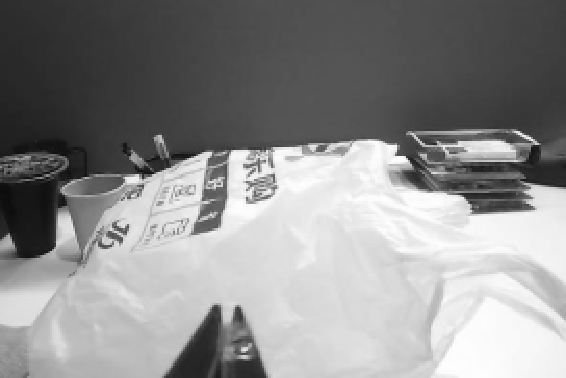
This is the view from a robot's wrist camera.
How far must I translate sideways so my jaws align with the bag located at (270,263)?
right 0.4 in
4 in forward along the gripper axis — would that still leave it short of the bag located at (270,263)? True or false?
true
